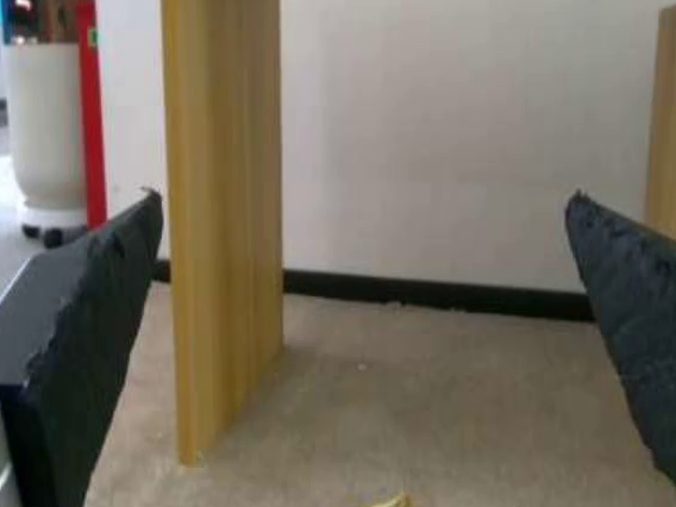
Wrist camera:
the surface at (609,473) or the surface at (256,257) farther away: The surface at (256,257).
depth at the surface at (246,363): 1052 mm.
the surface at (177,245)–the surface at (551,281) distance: 934 mm.
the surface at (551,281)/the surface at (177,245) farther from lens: The surface at (551,281).
